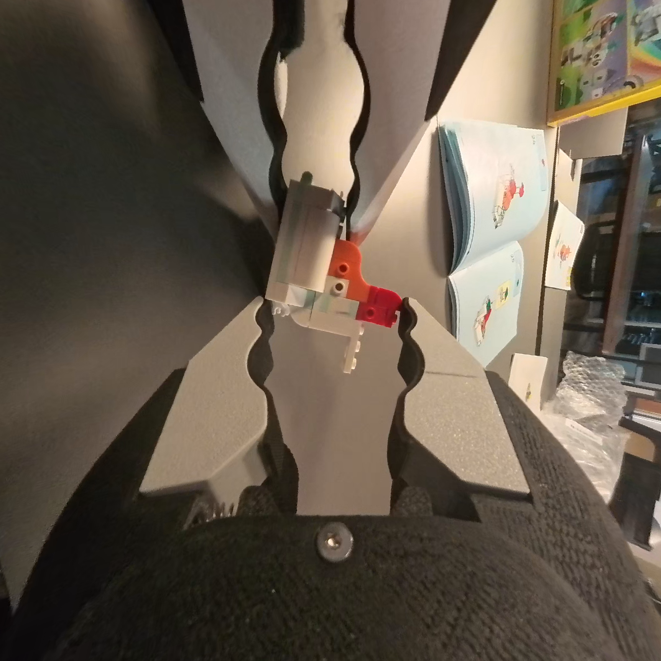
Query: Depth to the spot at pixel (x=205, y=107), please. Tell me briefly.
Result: The z-distance from the camera to the spot at pixel (x=205, y=107) is 10.1 cm.
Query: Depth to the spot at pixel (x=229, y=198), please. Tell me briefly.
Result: The z-distance from the camera to the spot at pixel (x=229, y=198) is 13.7 cm.
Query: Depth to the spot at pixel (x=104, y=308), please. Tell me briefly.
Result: The z-distance from the camera to the spot at pixel (x=104, y=308) is 11.3 cm.
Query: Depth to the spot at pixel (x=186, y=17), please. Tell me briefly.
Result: The z-distance from the camera to the spot at pixel (x=186, y=17) is 8.5 cm.
